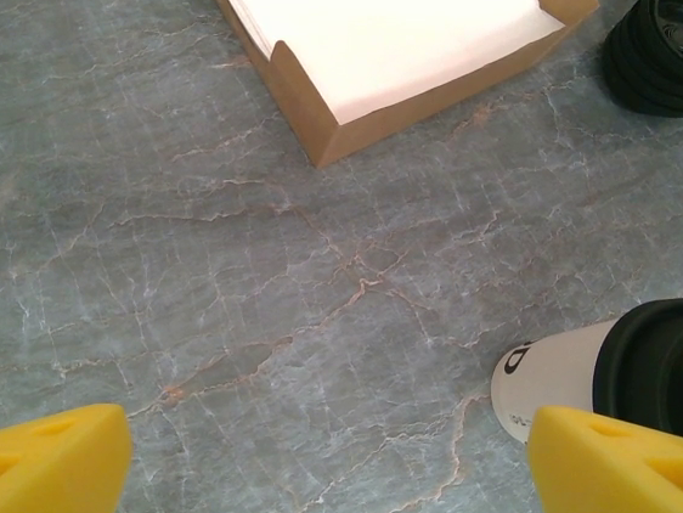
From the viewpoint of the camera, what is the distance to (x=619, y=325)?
0.205 metres

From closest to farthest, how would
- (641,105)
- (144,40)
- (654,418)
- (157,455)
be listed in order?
(654,418)
(157,455)
(144,40)
(641,105)

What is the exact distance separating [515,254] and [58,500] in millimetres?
299

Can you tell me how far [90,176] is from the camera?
26.8 centimetres

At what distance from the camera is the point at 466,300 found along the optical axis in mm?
306

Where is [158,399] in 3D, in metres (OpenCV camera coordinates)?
(-0.097, 0.076, 0.251)

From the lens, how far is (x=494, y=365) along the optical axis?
30.0 centimetres

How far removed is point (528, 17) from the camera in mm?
337

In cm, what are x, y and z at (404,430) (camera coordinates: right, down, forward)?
(3.6, 10.1, 27.8)

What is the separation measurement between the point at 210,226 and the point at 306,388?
0.108 m

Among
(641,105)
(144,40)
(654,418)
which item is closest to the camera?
(654,418)

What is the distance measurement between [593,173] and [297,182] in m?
0.219

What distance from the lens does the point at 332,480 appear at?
26.3 cm

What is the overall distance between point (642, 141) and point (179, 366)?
0.369 m

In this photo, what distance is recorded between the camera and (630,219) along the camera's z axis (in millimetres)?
351

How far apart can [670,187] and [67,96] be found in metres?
0.423

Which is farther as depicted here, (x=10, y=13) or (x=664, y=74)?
(x=664, y=74)

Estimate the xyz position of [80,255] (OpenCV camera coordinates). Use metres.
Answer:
(-0.144, 0.000, 0.257)

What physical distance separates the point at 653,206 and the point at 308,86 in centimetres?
27.5

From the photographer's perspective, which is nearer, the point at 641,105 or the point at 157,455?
the point at 157,455

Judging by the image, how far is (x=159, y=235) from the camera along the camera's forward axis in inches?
10.62

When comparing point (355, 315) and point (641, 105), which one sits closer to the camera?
point (355, 315)

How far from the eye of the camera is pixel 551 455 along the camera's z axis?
8.8cm
